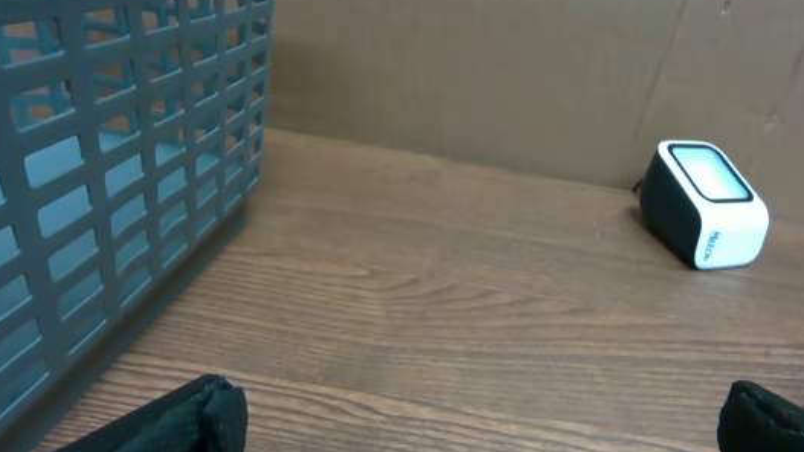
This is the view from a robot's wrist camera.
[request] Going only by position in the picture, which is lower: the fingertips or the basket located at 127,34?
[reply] the fingertips
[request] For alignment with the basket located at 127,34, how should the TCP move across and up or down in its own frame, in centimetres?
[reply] left 15.2 cm / up 5.4 cm
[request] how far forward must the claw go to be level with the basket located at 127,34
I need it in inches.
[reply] 6.3 in
